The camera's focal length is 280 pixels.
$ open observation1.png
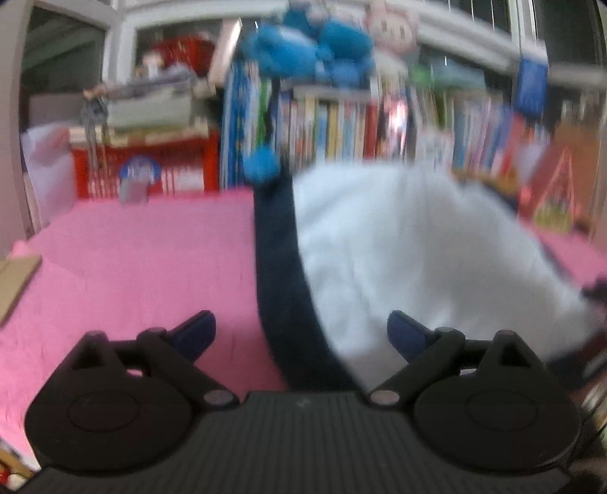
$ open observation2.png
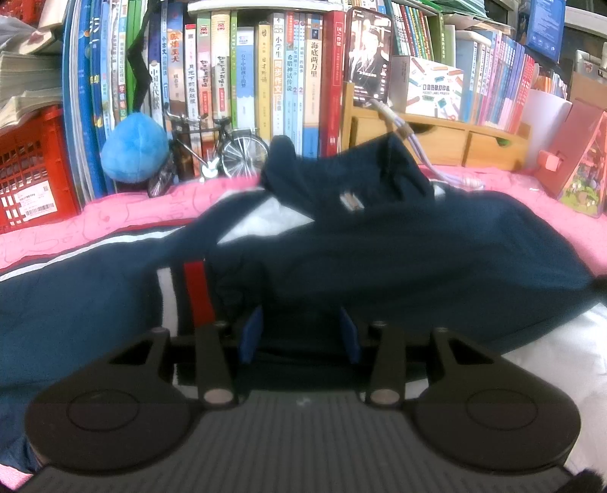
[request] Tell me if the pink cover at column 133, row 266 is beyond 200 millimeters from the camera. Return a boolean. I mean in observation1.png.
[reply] true
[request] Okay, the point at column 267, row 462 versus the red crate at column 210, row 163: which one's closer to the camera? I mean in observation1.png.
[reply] the point at column 267, row 462
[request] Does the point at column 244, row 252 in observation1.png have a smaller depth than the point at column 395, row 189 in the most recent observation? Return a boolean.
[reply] false
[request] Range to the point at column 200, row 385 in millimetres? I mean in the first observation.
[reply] roughly 63 millimeters
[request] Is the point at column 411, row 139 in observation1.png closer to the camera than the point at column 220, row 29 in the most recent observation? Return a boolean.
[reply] false
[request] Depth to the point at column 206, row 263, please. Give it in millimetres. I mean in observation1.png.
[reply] roughly 293 millimeters
